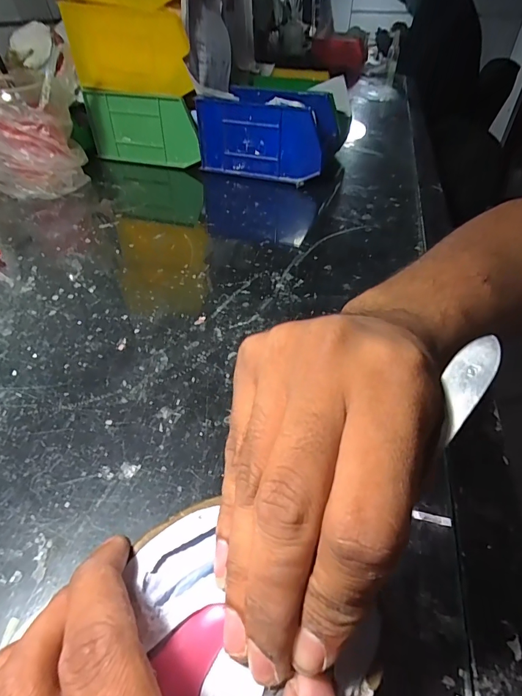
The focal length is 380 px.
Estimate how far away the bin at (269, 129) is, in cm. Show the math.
Opposite edges: (198, 131), (341, 142)
Actual span ≈ 19.3 cm
Span in pixels = √((341 − 198)² + (142 − 131)²) = 143 px
Depth = focal length × actual span ÷ span in pixels = 380 × 19.3 ÷ 143 = 51.3 cm
